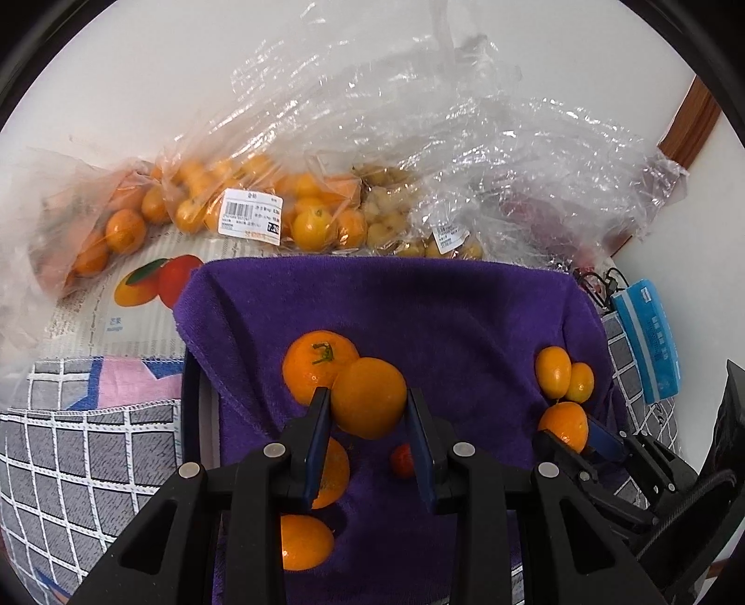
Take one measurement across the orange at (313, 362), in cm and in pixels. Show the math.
True size ≈ 3.8 cm
Opposite edges: (288, 388), (341, 335)
Size in pixels = √((341 − 288)² + (388 − 335)²) = 75 px
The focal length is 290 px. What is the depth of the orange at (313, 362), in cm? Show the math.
Distance = focal length × true size ÷ size in pixels = 290 × 3.8 ÷ 75 = 14.7 cm
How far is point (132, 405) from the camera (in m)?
0.130
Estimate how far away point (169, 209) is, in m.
0.183
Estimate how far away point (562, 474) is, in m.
0.060
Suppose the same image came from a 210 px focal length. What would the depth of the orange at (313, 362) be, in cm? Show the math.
Distance = focal length × true size ÷ size in pixels = 210 × 3.8 ÷ 75 = 10.6 cm
